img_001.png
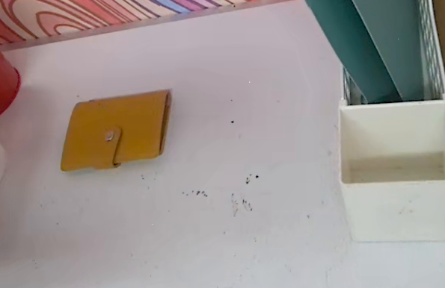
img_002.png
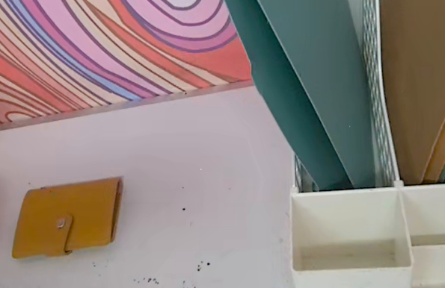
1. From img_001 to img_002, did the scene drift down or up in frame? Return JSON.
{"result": "down"}
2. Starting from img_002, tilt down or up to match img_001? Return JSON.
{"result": "down"}
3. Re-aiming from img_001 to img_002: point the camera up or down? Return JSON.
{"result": "up"}
